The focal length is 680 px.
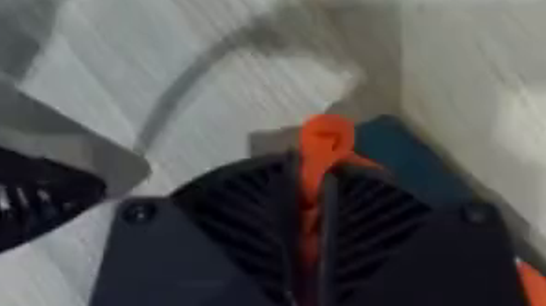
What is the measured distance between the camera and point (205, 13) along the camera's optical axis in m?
0.27

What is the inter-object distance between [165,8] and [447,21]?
0.367ft

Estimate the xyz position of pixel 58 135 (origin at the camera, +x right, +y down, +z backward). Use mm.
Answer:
(-89, -8, -286)

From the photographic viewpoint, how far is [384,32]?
0.857 feet

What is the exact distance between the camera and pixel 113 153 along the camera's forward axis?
0.28 metres

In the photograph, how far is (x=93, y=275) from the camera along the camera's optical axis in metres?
0.30

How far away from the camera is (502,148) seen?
26.4 centimetres

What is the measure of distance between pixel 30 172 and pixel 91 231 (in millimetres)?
75

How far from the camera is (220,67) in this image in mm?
272

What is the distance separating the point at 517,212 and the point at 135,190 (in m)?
0.16

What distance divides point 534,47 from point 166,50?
14.5cm

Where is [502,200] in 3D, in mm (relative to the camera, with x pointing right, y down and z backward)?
(92, 19, -268)

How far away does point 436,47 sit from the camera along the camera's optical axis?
260mm

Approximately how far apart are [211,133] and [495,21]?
0.398ft

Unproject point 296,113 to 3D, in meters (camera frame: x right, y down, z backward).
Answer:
(0.009, -0.016, -0.271)

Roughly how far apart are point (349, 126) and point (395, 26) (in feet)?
0.22

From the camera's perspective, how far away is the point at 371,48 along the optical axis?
0.26 metres

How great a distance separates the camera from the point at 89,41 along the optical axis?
0.908ft
